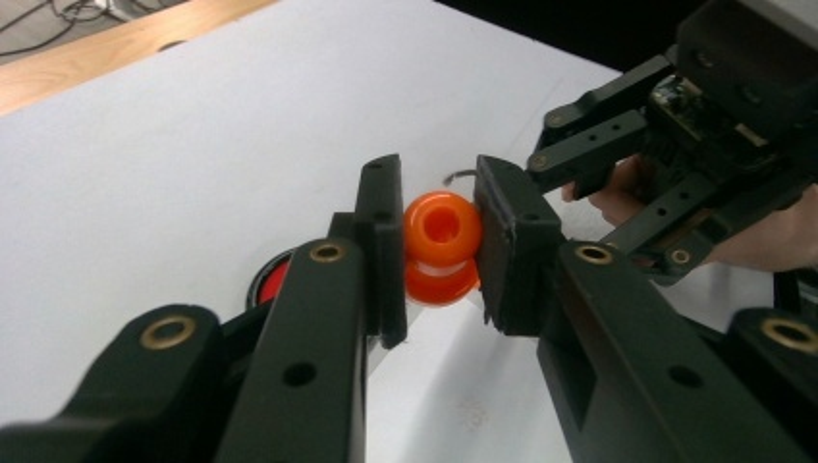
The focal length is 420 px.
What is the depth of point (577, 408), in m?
0.070
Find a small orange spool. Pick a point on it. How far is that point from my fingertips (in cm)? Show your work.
Where the fingertips would meet: pixel (427, 213), depth ≈ 10.8 cm
Small orange spool: pixel (440, 217), depth ≈ 10.2 cm
Forward = object depth - fingertip depth = 10.2 - 10.8 = -0.6 cm
Right of the fingertips ≈ 0.3 cm
Down from the fingertips ≈ 0.1 cm
Total distance = sqrt(forward^2 + right^2 + down^2) = sqrt((-0.6)^2 + 0.3^2 + 0.1^2) = 0.7 cm
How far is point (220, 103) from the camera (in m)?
0.321
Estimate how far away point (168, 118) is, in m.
0.302
